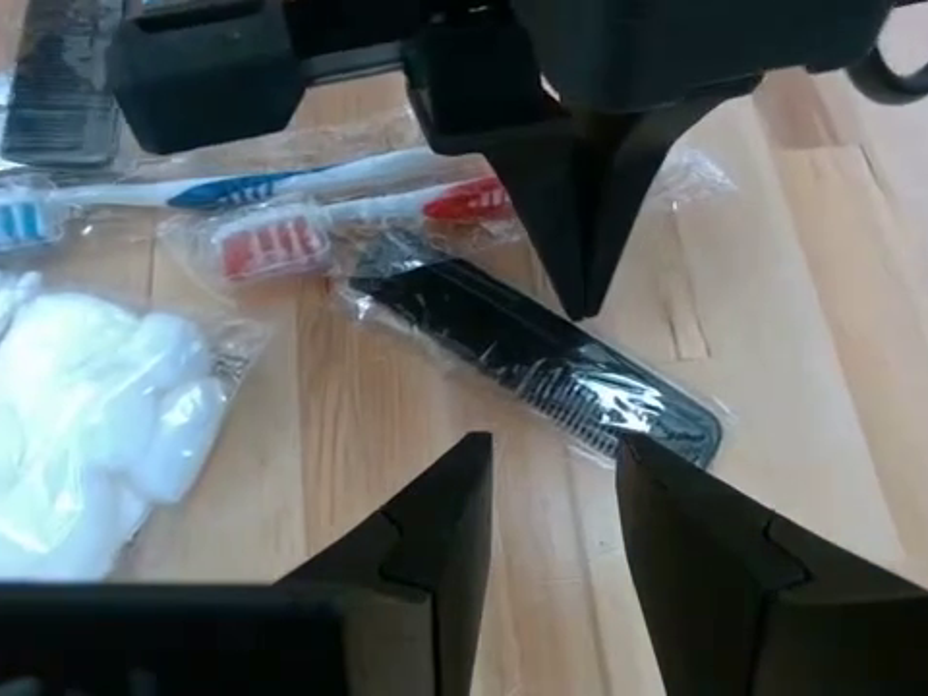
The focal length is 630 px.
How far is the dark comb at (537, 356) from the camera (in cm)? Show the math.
Physical span ≈ 12.6 cm
Opposite edges: (370, 250), (706, 463)
Span in pixels = √((706 − 370)² + (463 − 250)²) = 398 px
Depth = focal length × physical span ÷ span in pixels = 630 × 12.6 ÷ 398 = 19.9 cm
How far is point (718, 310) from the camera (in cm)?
21.2
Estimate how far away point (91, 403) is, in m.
0.163
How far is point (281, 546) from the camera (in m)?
0.174
